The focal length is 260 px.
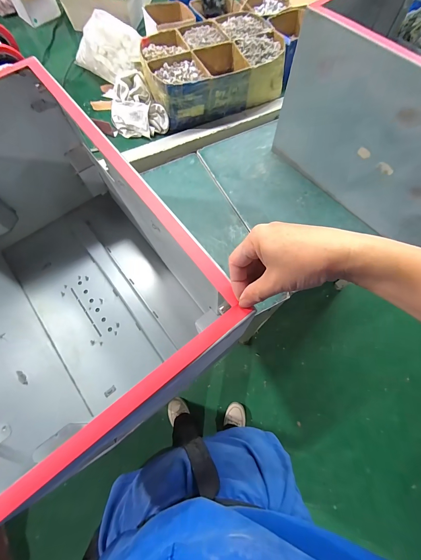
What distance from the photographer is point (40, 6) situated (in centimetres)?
99.6

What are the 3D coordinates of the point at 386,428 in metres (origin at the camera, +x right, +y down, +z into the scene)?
(0.761, 0.641, 1.112)

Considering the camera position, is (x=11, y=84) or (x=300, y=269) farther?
(x=11, y=84)

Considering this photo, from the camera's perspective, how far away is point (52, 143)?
52.7cm

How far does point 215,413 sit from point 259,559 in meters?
1.065

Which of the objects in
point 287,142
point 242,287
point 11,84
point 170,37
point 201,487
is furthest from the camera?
point 170,37

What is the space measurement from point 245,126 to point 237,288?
2.384 feet

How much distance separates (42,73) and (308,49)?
0.488m

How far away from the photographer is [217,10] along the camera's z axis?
850mm

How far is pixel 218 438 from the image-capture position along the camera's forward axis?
45.9 centimetres

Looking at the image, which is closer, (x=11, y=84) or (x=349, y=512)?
(x=11, y=84)

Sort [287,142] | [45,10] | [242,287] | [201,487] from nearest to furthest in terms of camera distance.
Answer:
[242,287] → [201,487] → [287,142] → [45,10]

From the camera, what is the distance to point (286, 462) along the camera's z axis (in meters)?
0.428

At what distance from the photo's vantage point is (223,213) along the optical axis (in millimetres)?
674

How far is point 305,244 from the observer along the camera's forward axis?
188 millimetres

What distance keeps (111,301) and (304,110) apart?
0.625 metres

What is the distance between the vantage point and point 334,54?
48.6 centimetres

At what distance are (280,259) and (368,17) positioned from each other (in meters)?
0.832

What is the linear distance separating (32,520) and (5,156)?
134.0cm

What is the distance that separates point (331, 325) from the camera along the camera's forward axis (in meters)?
1.265

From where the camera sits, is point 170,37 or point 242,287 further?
point 170,37

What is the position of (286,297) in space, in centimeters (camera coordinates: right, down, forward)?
(17.4, 4.1, 59.3)

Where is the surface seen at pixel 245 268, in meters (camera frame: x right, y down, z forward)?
(0.034, -0.011, 0.248)
